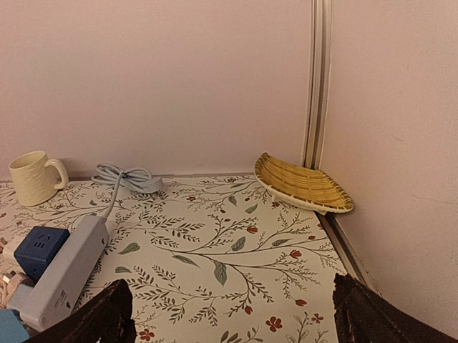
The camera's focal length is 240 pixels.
Compared with the fingertips, the blue cube socket located at (39, 248) sits off to the side by 0.220 m to the left.
Moving straight along its axis, the tool tip reaches the level of the blue cube socket located at (39, 248) after 0.091 m.
